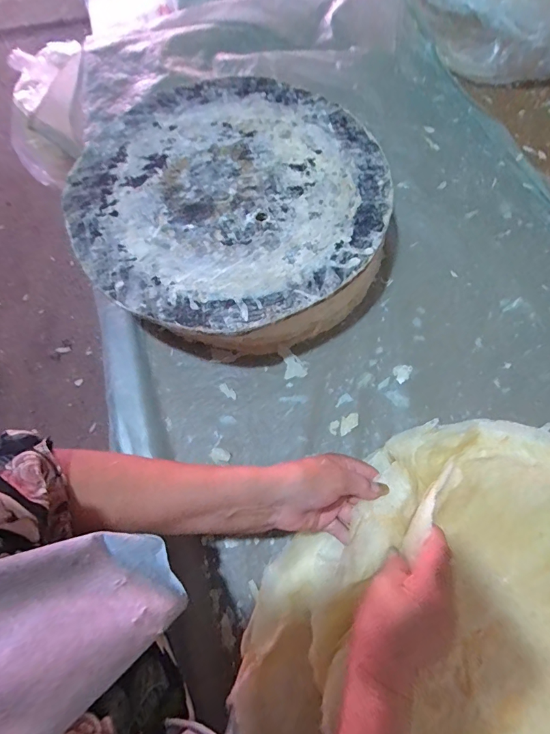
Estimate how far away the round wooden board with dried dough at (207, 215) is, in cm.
53.9
